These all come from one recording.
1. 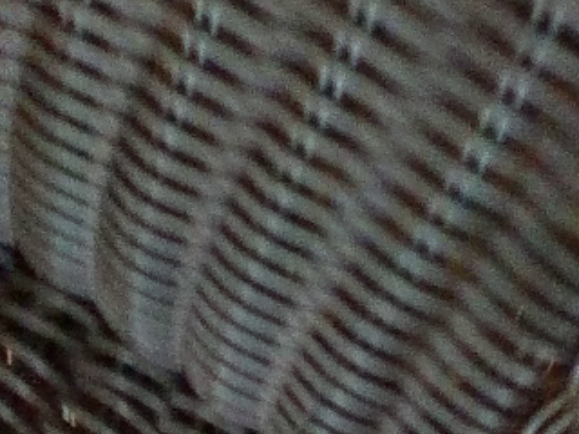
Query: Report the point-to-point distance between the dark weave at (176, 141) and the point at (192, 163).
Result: 0.5 cm
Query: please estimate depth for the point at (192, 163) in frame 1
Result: 21.7 cm
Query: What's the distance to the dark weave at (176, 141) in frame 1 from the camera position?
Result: 21.6 cm
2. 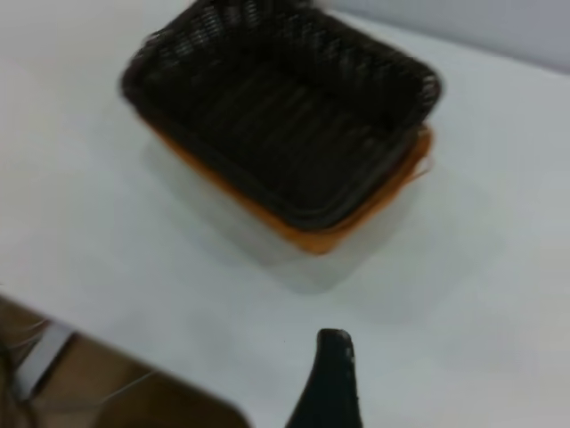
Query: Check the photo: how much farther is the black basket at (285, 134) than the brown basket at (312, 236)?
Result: 11.0 cm
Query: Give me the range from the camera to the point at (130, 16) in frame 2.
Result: 83.3 cm
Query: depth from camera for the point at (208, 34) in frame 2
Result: 63.6 cm
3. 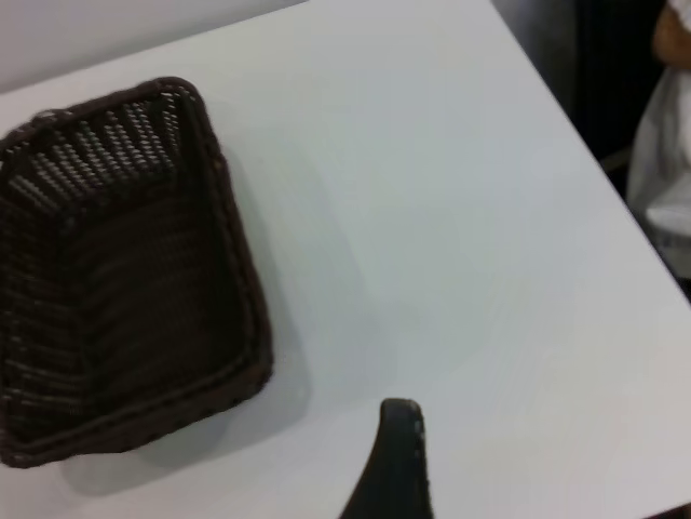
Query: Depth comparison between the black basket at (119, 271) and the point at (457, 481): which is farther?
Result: the black basket at (119, 271)
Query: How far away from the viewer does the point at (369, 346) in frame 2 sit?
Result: 11.2 cm
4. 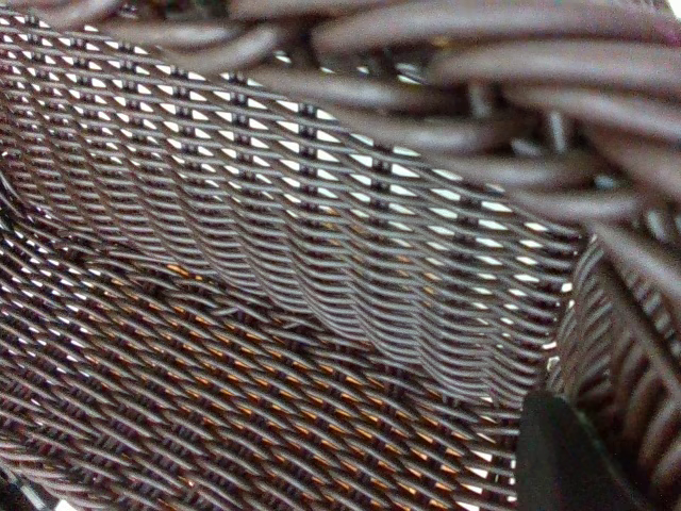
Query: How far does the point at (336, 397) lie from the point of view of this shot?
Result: 24.4 cm
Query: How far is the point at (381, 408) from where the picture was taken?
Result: 23.6 cm
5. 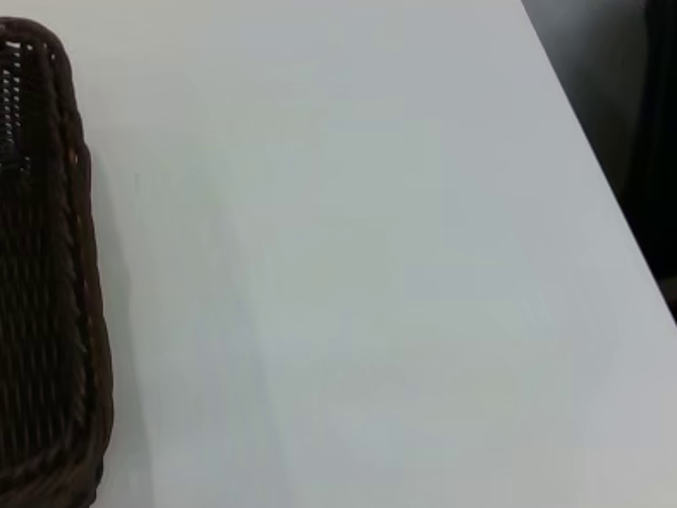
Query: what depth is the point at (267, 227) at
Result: 61.6 cm
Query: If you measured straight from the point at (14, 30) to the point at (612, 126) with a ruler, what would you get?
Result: 62.3 cm
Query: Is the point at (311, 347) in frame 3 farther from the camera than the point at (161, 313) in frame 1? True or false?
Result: true
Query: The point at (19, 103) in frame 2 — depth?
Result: 74.2 cm
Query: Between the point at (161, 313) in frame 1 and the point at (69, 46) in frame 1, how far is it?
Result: 6.0 cm
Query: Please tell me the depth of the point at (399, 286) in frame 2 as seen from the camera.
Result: 58.0 cm
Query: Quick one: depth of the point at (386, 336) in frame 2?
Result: 55.0 cm
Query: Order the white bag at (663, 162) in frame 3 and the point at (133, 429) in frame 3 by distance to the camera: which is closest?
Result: the point at (133, 429) in frame 3
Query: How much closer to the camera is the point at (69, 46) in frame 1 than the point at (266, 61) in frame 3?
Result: 47.4 cm
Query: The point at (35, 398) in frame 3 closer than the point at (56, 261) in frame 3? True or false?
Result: true
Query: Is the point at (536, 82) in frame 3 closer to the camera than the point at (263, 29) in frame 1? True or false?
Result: false
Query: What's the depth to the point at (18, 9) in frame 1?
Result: 22.0 cm
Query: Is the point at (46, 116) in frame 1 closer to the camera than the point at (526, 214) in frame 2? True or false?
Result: true
